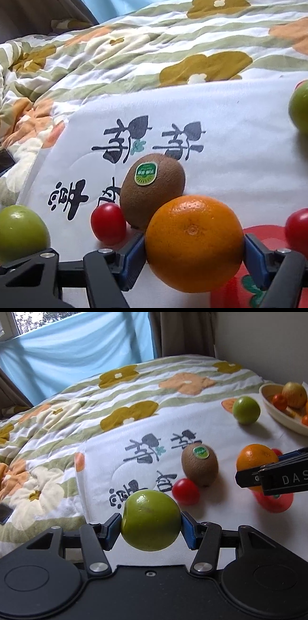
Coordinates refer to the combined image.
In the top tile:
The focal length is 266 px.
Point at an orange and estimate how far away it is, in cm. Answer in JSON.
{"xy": [194, 243], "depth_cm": 11.5}
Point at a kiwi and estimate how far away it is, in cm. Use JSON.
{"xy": [154, 188], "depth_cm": 19.7}
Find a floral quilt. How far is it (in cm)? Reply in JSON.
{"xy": [154, 39], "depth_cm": 88.0}
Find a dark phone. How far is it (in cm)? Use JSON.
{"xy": [2, 163], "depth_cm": 66.3}
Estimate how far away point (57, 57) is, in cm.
93.8
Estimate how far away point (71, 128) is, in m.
0.329
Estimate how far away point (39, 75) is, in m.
0.875
